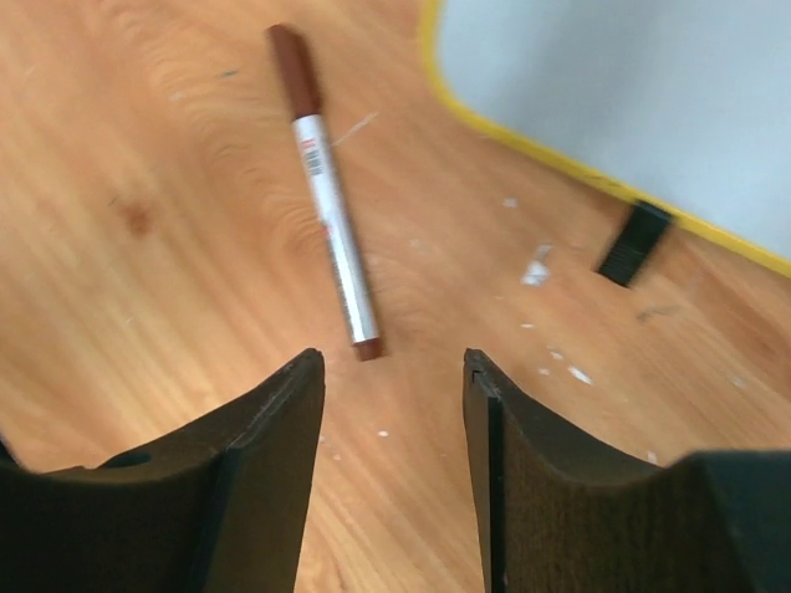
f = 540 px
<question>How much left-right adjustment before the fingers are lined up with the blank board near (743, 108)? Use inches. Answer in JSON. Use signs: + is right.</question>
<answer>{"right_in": 3.6}</answer>
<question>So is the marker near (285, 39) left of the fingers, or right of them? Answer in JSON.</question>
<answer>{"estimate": "left"}</answer>
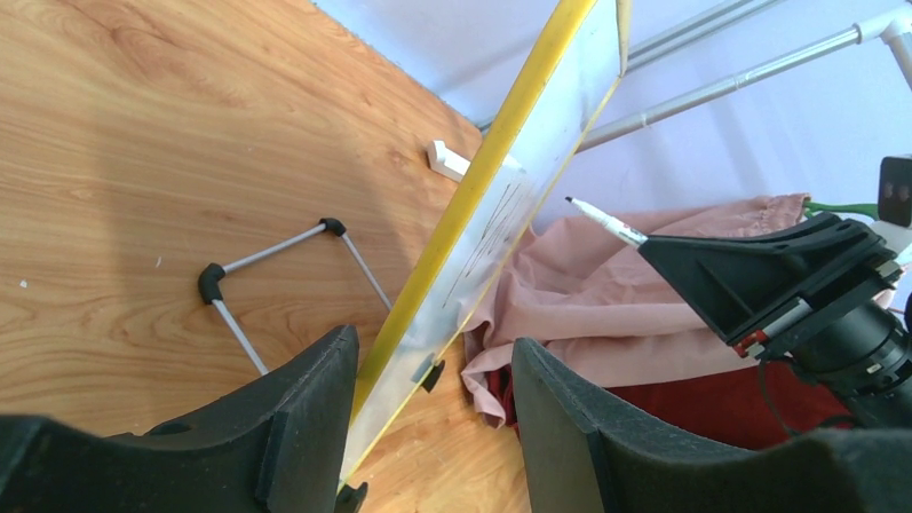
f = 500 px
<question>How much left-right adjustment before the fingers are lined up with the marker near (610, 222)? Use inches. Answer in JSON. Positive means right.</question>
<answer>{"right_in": 4.7}</answer>
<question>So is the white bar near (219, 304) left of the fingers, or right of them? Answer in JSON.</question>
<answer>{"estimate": "left"}</answer>
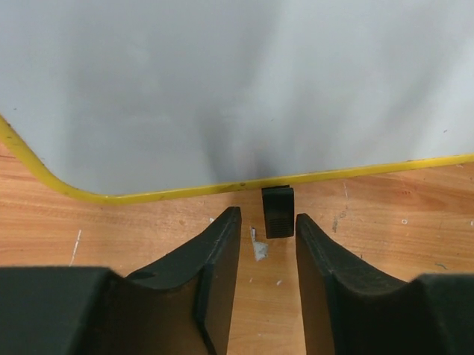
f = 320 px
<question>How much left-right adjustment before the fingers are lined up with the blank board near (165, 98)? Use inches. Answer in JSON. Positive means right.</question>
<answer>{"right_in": -1.2}</answer>
